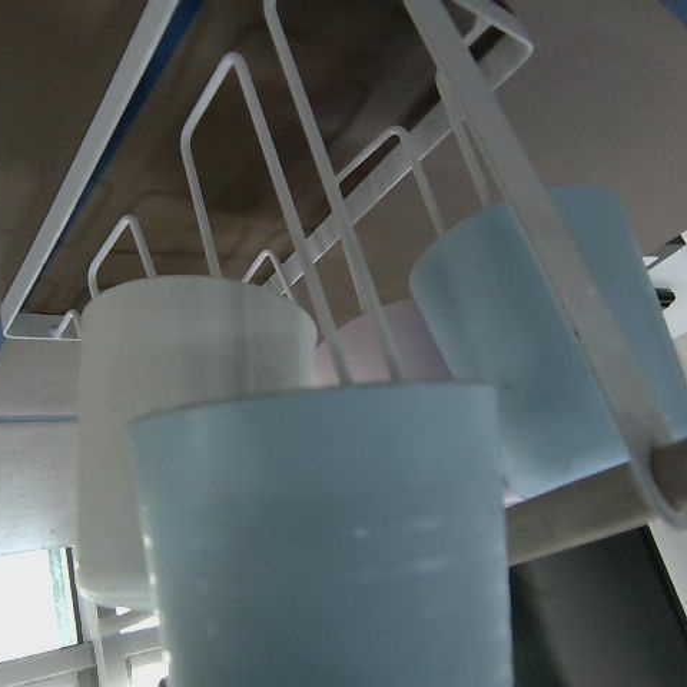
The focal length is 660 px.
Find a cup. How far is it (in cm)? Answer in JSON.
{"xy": [325, 523], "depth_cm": 9.8}
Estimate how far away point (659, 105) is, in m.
0.313
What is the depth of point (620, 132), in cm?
32.5
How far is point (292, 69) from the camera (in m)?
0.183
